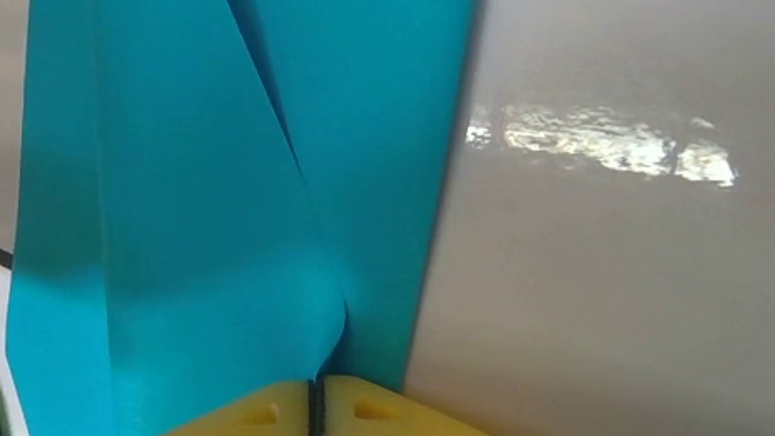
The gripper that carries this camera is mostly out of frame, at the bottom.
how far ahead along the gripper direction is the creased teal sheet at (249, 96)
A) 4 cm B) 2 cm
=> B
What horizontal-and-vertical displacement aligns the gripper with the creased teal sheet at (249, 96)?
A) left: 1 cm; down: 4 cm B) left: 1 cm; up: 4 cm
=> B
